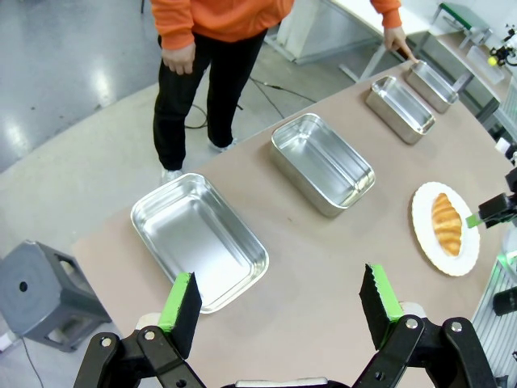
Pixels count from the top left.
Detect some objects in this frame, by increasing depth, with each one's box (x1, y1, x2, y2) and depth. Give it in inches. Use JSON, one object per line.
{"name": "rectangular metal tray", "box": [131, 174, 269, 313], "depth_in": 17.6}
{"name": "croissant", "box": [432, 193, 462, 256], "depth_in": 20.7}
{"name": "rectangular metal tray", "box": [270, 113, 375, 217], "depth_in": 21.9}
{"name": "white plate", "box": [412, 182, 480, 276], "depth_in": 22.6}
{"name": "gray plastic stool", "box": [0, 241, 111, 352], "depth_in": 26.6}
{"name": "rectangular metal tray", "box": [366, 76, 435, 144], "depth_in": 28.3}
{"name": "rectangular metal tray", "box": [406, 61, 459, 113], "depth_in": 29.3}

